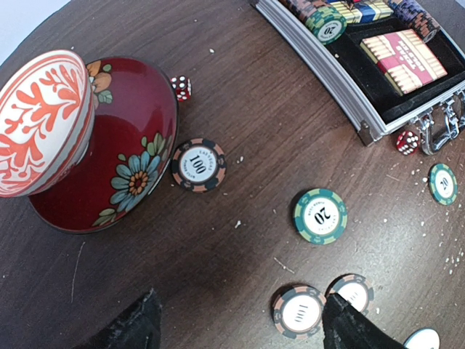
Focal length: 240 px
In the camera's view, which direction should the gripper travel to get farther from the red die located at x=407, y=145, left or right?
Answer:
left
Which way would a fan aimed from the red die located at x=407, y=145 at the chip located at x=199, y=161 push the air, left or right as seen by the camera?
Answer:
left
